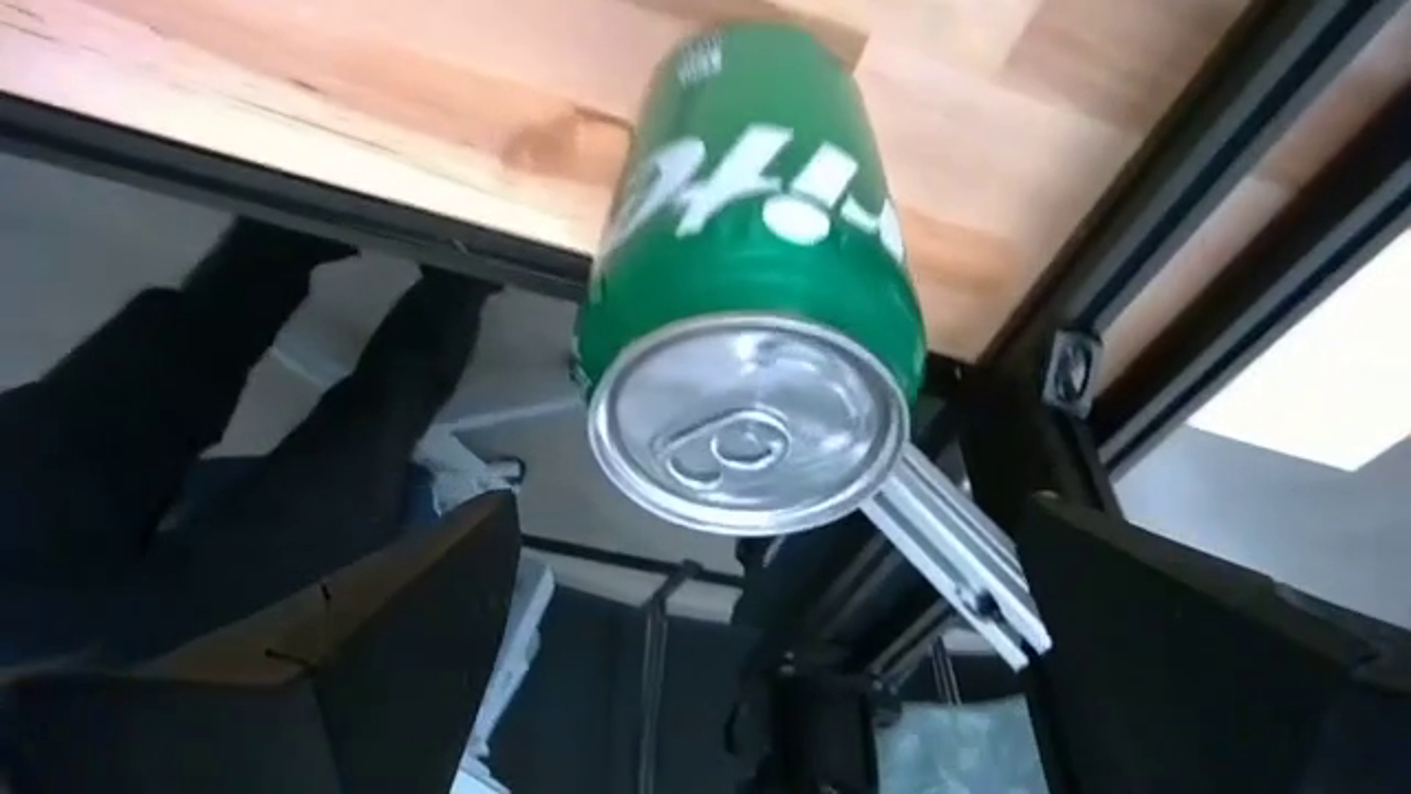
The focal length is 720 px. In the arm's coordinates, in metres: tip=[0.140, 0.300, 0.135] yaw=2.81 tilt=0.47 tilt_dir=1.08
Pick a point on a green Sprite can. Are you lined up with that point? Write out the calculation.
Green Sprite can: pixel (752, 334)
Where the gripper would land: (790, 422)
Error right in the image: about -0.007 m
Error up in the image: about 0.018 m
Image right, in the arm's axes = (cos(yaw), sin(yaw)) = (cos(2.81), sin(2.81)) = (-0.946, 0.326)
Image up, in the arm's axes = (-sin(yaw), cos(yaw)) = (-0.326, -0.946)
Move = error right * image right + error up * image up = -0.007 * (-0.946, 0.326) + 0.018 * (-0.326, -0.946) = (0.001, -0.019) m
Target = tip + move = (0.140, 0.300) + (0.001, -0.019) = (0.141, 0.281) m
Length of the move = sqrt(0.001^2 + (-0.019)^2) = 0.019 m
Lined up (within 0.02 m)? 0.019 < 0.02, so yes
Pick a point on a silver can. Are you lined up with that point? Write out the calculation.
Silver can: pixel (746, 409)
Where the gripper would land: (790, 422)
Error right in the image: about -0.008 m
Error up in the image: about 0.002 m
Image right, in the arm's axes = (cos(yaw), sin(yaw)) = (cos(2.81), sin(2.81)) = (-0.946, 0.326)
Image up, in the arm's axes = (-sin(yaw), cos(yaw)) = (-0.326, -0.946)
Move = error right * image right + error up * image up = -0.008 * (-0.946, 0.326) + 0.002 * (-0.326, -0.946) = (0.007, -0.005) m
Target = tip + move = (0.140, 0.300) + (0.007, -0.005) = (0.147, 0.295) m
Length of the move = sqrt(0.007^2 + (-0.005)^2) = 0.009 m
Lined up (within 0.02 m)? 0.009 < 0.02, so yes
